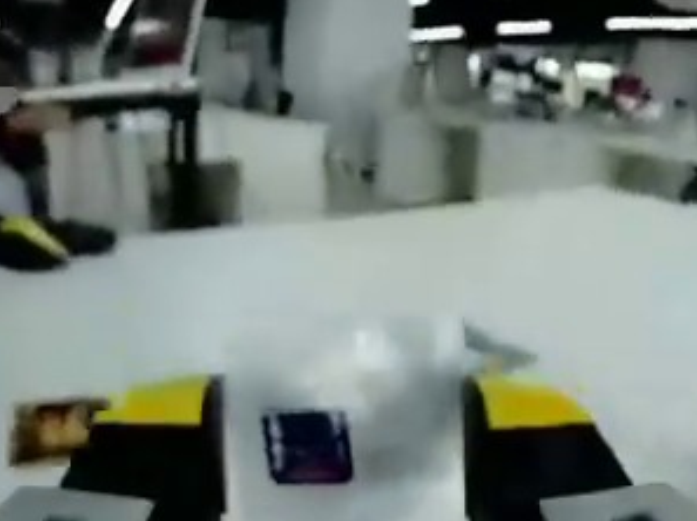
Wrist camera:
Comparing the surface at x=214, y=151 with the surface at x=418, y=174, the nearer to the camera is the surface at x=214, y=151.
From where the picture was taken, the surface at x=470, y=266 is about 525 millimetres away.
The surface at x=181, y=240 lies at roughly 566 millimetres from the camera.
From where the picture was taken, the surface at x=695, y=395 is about 267 millimetres away.
The surface at x=278, y=245 appears at a camera distance of 575 millimetres.
The range from the camera to the surface at x=510, y=217 is 740 millimetres.
